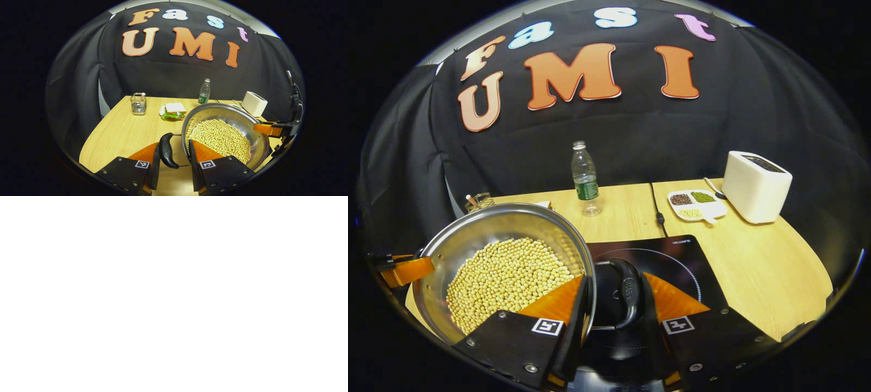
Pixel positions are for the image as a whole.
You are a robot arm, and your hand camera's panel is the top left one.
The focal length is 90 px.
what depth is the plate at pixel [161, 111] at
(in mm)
about 466 mm

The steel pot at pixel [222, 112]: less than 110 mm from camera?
no

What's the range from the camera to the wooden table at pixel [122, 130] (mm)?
about 292 mm

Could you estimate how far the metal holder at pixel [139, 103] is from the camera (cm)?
about 40.1 cm

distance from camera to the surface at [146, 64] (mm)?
about 604 mm

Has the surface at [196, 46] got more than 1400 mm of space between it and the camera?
no

